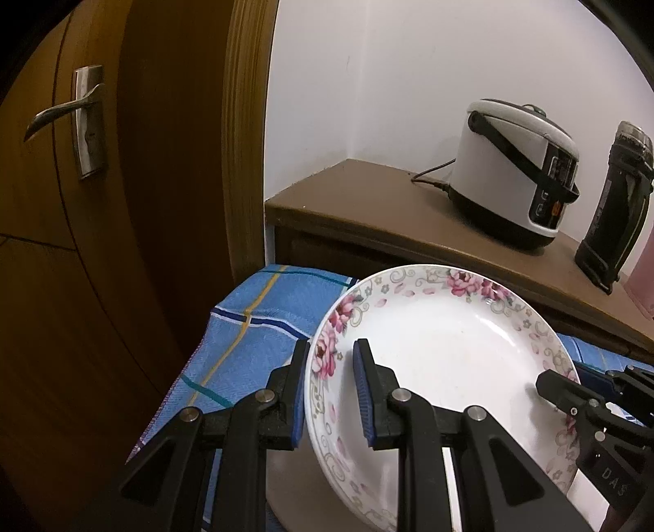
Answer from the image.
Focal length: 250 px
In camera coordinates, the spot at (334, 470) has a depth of 3 in.
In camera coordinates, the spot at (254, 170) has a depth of 9 in.
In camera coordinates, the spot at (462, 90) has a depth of 16 in.
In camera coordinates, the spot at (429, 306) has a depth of 6 in.
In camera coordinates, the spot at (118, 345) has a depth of 12 in.
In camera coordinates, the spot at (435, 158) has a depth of 21 in.
